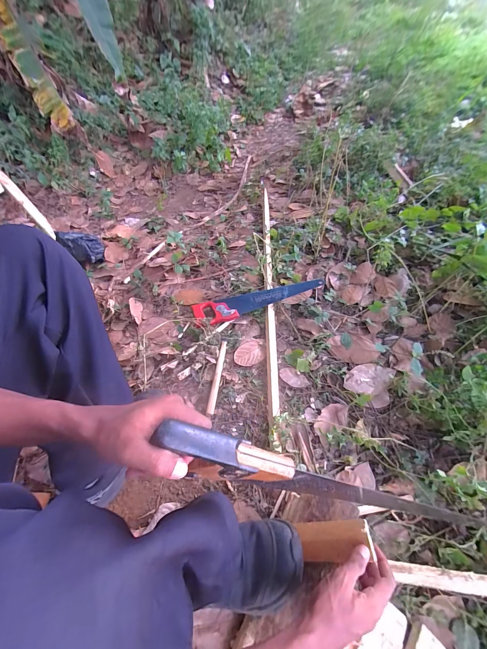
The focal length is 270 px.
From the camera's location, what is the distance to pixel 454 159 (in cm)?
128.0

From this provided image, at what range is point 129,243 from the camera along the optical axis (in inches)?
42.44

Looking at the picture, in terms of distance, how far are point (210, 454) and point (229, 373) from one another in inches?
18.00

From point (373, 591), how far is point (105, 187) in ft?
5.518

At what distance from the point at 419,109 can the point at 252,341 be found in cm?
187.0

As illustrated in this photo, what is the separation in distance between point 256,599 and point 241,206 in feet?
4.158

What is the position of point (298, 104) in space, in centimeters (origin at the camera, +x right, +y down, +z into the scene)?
(41.8, -166.6, 203.2)

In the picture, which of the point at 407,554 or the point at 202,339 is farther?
the point at 202,339

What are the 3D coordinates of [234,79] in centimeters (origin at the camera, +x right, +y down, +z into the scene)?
(-7.3, -200.1, 219.6)

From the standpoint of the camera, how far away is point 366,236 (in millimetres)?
941

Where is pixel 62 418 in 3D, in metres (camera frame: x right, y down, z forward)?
(-0.183, 0.095, 0.271)

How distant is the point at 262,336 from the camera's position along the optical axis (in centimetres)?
78.3

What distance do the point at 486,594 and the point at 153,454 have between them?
576mm

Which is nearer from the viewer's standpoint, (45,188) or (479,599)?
(479,599)

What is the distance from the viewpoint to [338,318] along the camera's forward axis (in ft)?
2.667

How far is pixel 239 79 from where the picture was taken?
219.0 cm

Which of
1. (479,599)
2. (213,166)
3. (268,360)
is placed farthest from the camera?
(213,166)

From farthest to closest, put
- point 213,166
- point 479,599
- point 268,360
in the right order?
point 213,166 → point 268,360 → point 479,599

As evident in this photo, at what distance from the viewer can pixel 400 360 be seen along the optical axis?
71.3 centimetres

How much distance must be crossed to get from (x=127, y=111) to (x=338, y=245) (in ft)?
5.141

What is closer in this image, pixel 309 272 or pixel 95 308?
pixel 95 308

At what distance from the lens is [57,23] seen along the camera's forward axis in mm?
1610

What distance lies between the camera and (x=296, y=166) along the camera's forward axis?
4.621 feet
